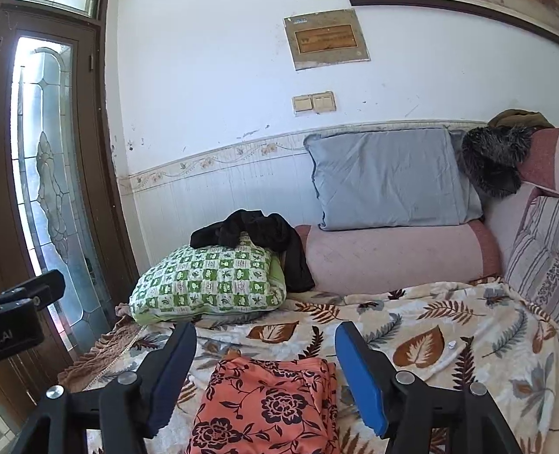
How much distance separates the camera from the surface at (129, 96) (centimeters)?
The depth is 120 cm.
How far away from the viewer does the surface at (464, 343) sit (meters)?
0.48 m, roughly.
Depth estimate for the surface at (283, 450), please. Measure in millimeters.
I'd estimate 286 mm.
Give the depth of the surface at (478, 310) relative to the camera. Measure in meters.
0.58 m.
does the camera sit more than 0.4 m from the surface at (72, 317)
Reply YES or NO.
YES
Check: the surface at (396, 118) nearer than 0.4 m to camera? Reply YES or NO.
NO
